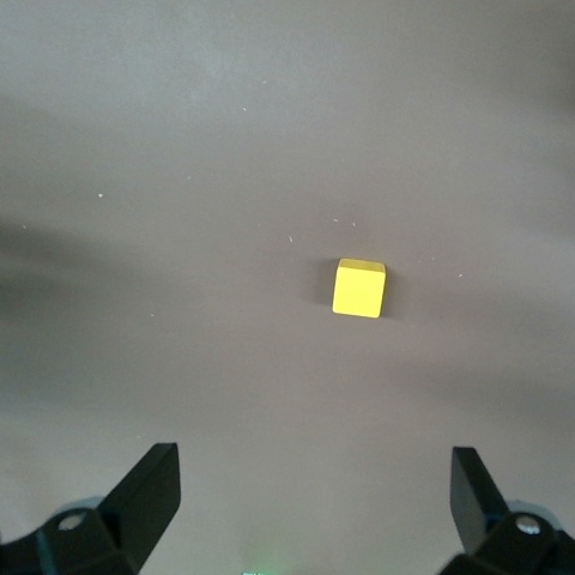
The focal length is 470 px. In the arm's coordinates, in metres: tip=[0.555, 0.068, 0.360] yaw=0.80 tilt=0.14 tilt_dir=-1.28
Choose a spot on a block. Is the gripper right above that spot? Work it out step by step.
Block: pixel (359, 286)
Where the gripper would land: (357, 275)
Error right in the picture ≈ 0.003 m
Error up in the picture ≈ -0.011 m
Picture right, in the arm's axes = (cos(yaw), sin(yaw)) = (cos(0.80), sin(0.80)) = (0.697, 0.717)
Picture up, in the arm's axes = (-sin(yaw), cos(yaw)) = (-0.717, 0.697)
Move = error right * picture right + error up * picture up = 0.003 * (0.697, 0.717) + (-0.011) * (-0.717, 0.697) = (0.010, -0.006) m
Goal = tip + move = (0.555, 0.068) + (0.010, -0.006) = (0.565, 0.062) m
Distance to move = sqrt(0.010^2 + (-0.006)^2) = 0.012 m
Lined up (within 0.02 m)? 0.012 < 0.02, so yes
